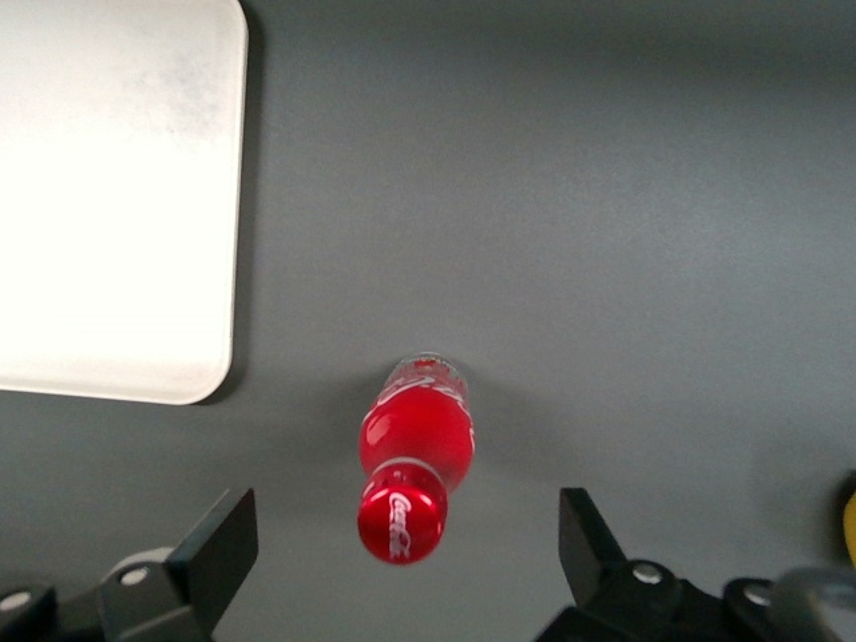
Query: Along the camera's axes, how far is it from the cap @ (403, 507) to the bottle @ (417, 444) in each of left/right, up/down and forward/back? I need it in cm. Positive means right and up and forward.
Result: [+0.3, +1.0, +3.9]
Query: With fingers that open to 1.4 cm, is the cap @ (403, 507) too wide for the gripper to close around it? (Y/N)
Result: Y.
